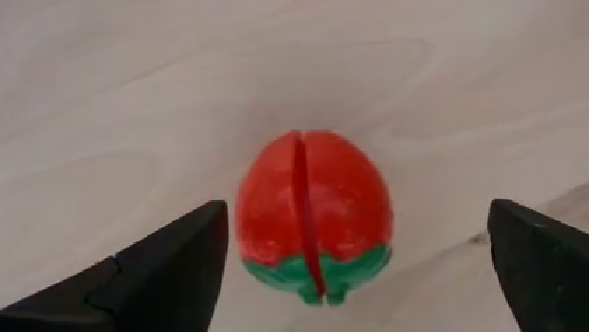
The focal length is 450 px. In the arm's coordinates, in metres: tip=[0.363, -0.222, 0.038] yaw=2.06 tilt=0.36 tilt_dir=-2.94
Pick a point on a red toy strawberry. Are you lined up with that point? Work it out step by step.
Red toy strawberry: pixel (315, 203)
Spot straight below the gripper: (347, 218)
Gap right in the image ≈ -0.008 m
Gap up in the image ≈ 0.003 m
Image right, in the arm's axes = (cos(yaw), sin(yaw)) = (cos(2.06), sin(2.06)) = (-0.470, 0.883)
Image up, in the arm's axes = (-sin(yaw), cos(yaw)) = (-0.883, -0.470)
Move = gap right * image right + gap up * image up = -0.008 * (-0.470, 0.883) + 0.003 * (-0.883, -0.470) = (0.001, -0.008) m
New position = tip + move = (0.363, -0.222) + (0.001, -0.008) = (0.364, -0.230) m
Distance to move = sqrt(0.001^2 + (-0.008)^2) = 0.008 m
Lined up (within 0.02 m)? 0.008 < 0.02, so yes
